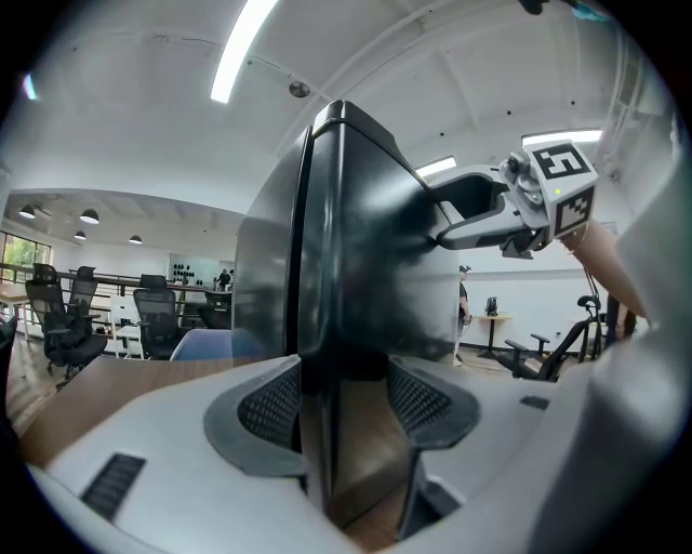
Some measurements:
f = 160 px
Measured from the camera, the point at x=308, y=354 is one hundred one millimetres away.
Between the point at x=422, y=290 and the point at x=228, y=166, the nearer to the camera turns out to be the point at x=422, y=290.
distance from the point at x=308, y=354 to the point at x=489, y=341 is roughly three thousand six hundred ninety-nine millimetres
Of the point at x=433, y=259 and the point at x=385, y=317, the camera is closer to the point at x=385, y=317.
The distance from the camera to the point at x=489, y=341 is two thousand three hundred thirty-eight millimetres.
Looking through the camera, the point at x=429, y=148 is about two thousand one hundred ninety-seven millimetres away.
